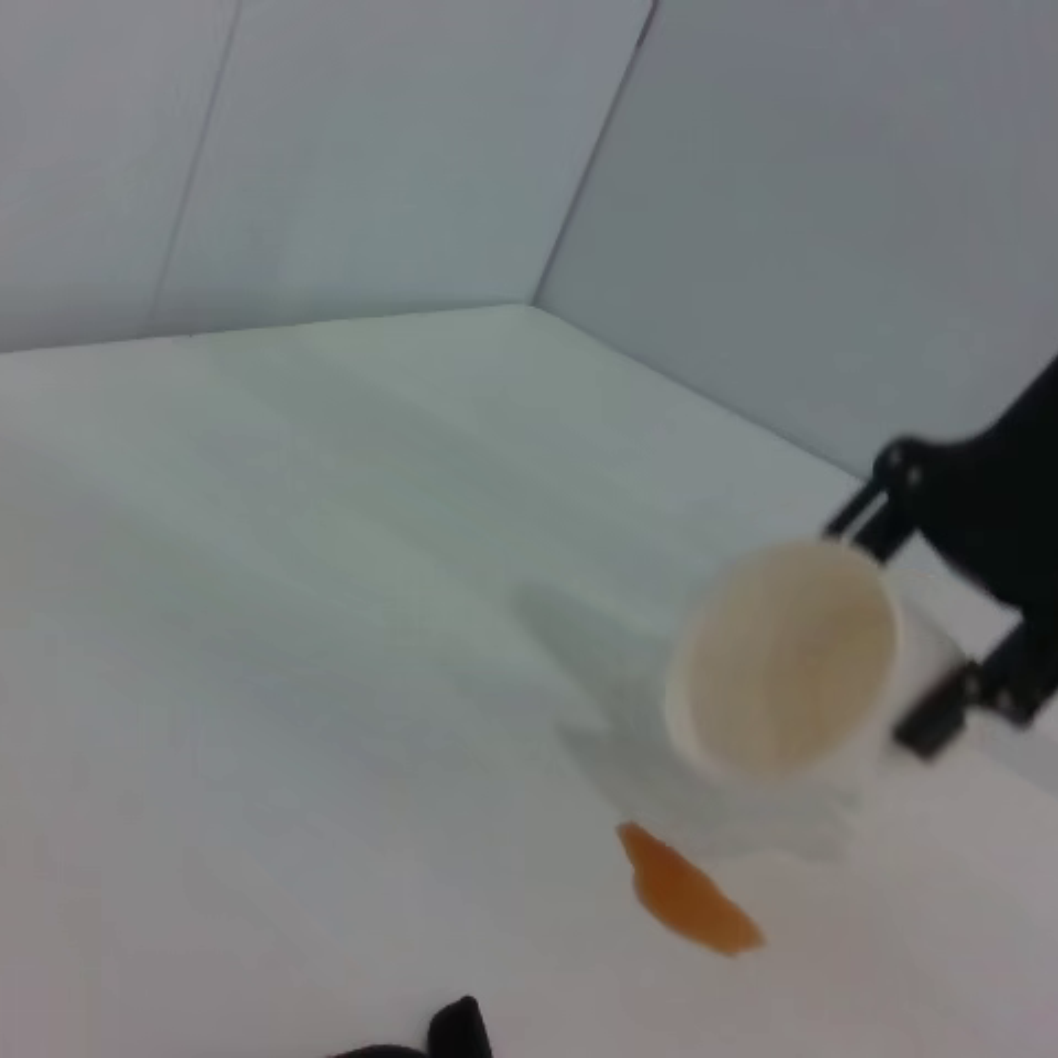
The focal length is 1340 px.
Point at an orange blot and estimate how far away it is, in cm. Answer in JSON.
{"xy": [691, 893], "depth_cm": 39.5}
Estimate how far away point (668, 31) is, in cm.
85.1
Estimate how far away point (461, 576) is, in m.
0.521
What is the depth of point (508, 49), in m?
0.747
